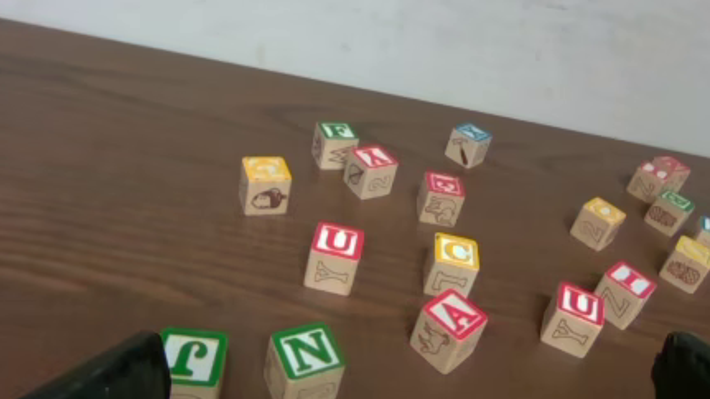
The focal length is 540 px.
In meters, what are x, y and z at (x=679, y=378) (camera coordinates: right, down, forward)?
(0.055, 0.030, 0.086)

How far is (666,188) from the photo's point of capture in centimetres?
51.9

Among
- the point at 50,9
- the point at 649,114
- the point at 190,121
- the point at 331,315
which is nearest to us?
the point at 331,315

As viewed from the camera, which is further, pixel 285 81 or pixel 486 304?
pixel 285 81

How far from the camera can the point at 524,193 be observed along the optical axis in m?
0.492

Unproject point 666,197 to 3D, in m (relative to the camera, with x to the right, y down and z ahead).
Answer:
(0.294, -0.002, 0.478)

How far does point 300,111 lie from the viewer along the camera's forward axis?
535mm

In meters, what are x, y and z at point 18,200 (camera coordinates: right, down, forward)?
(-0.210, 0.000, 0.356)

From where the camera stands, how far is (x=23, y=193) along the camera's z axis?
36.3 cm

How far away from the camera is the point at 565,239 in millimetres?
443

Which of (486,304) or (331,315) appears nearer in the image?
(331,315)

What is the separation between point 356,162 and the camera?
0.424 m

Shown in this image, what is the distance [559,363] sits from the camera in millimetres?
328

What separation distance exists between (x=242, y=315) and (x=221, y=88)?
0.964ft

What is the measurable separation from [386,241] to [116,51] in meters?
0.361

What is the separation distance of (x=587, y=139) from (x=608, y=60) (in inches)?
3.82

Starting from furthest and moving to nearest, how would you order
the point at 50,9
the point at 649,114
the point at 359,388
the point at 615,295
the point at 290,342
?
the point at 649,114 > the point at 50,9 > the point at 615,295 > the point at 359,388 > the point at 290,342

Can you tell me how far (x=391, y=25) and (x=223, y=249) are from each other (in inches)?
13.14

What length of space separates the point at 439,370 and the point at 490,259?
121 mm

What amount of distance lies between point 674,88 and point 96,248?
0.637 metres

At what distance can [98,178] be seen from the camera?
0.390 meters

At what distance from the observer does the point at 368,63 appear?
599mm

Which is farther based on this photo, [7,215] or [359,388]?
[7,215]
